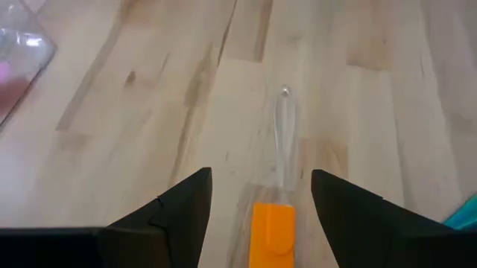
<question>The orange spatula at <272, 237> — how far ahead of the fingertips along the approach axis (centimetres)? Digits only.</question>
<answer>5.7</answer>
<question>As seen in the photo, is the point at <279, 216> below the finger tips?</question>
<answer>yes</answer>
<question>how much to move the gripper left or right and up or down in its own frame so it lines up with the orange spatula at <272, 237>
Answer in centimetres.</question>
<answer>1.5 right, 8.7 down</answer>
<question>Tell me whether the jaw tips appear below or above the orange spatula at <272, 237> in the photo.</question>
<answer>above</answer>
